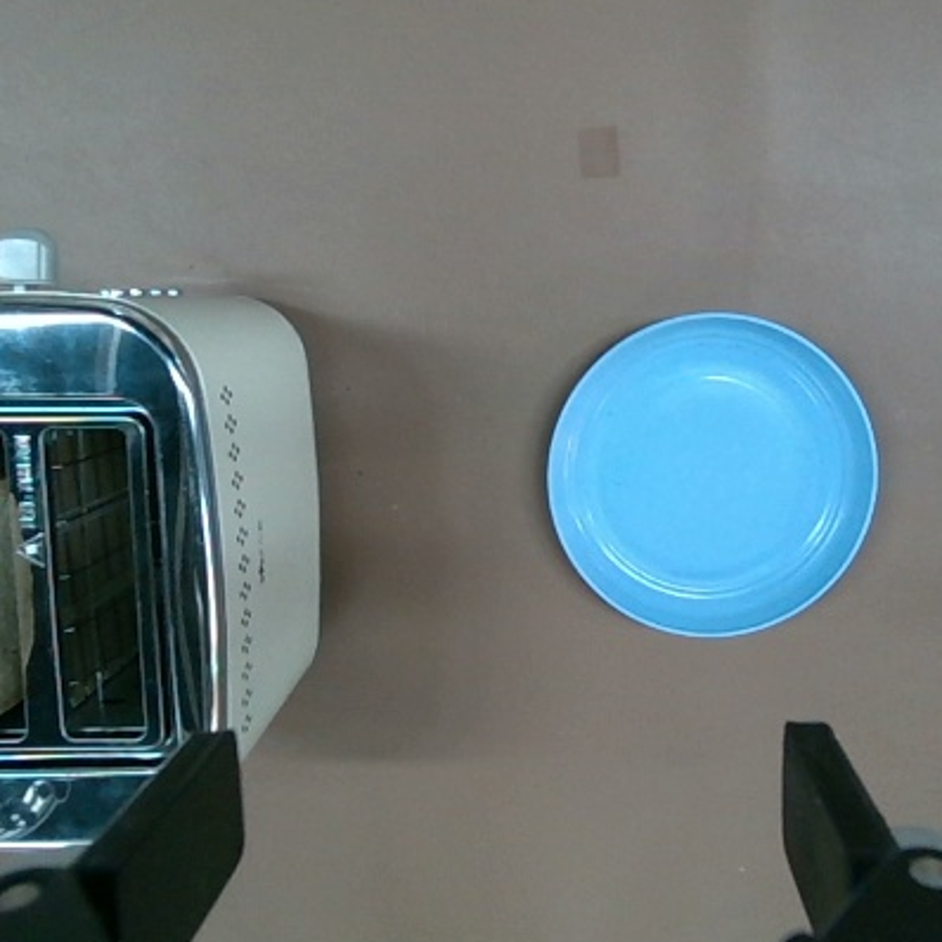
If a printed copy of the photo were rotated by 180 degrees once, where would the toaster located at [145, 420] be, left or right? Right
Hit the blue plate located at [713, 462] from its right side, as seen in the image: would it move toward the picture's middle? Yes
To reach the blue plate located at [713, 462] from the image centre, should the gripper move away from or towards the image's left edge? Away from
